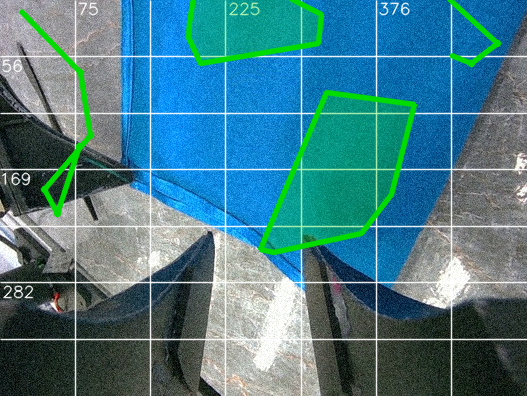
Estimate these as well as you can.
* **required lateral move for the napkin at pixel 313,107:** Right.
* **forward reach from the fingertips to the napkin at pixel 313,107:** 7.5 centimeters.
